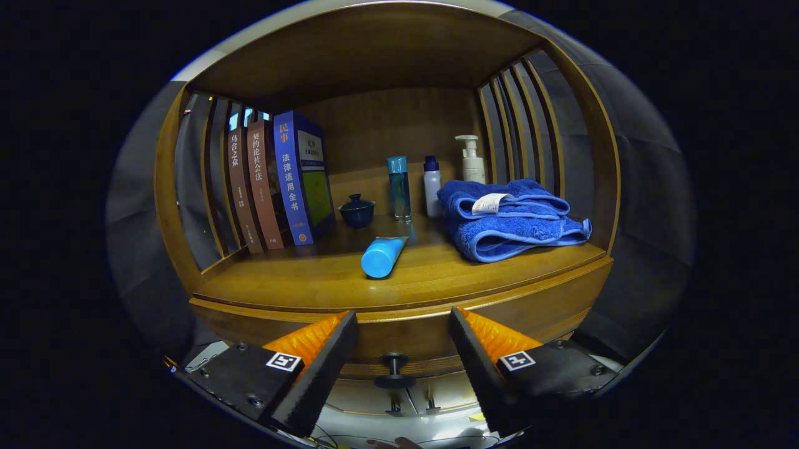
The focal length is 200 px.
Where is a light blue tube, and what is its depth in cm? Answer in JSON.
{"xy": [381, 254], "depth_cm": 19.9}
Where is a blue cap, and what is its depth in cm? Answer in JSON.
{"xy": [397, 164], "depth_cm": 37.3}
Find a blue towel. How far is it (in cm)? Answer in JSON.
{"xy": [534, 203], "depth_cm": 22.0}
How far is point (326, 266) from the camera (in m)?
0.248
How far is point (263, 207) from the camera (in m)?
0.303
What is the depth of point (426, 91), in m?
0.389
